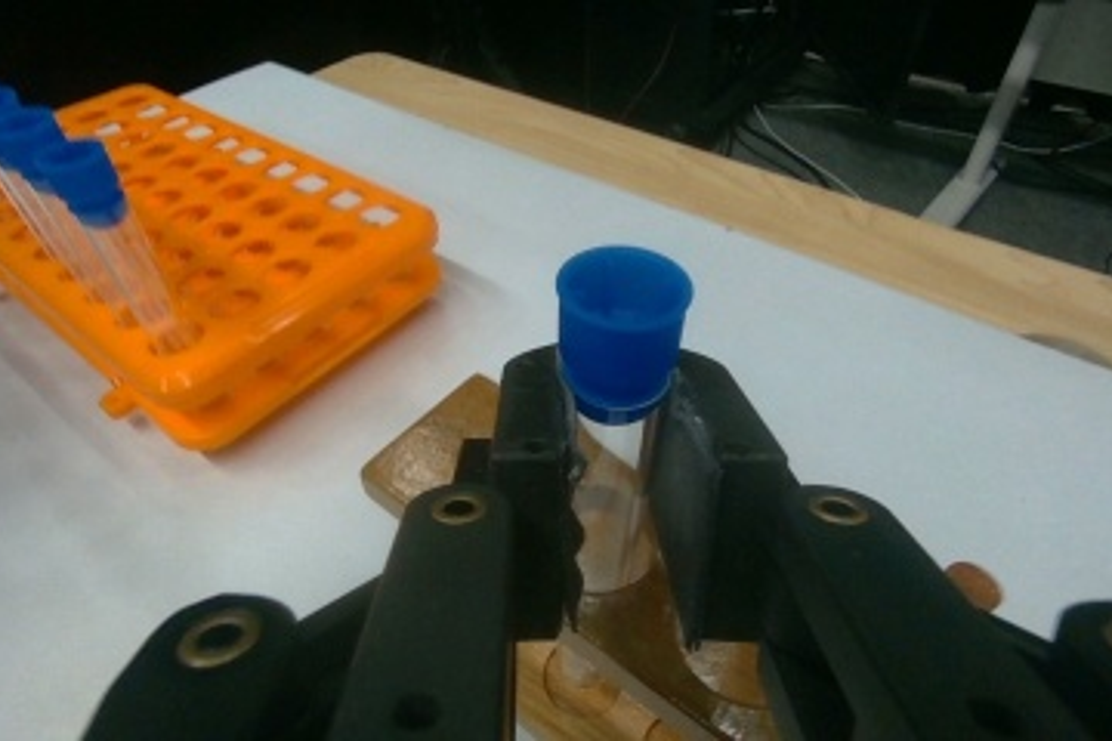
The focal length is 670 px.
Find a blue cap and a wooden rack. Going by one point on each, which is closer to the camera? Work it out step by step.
Blue cap: pixel (625, 325), depth ~ 6.9 cm
Wooden rack: pixel (421, 449), depth ~ 13.6 cm
Compare the depths: 6.9 < 13.6
Answer: blue cap
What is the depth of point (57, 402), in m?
0.270
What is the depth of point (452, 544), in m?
0.063
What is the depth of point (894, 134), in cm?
169.4
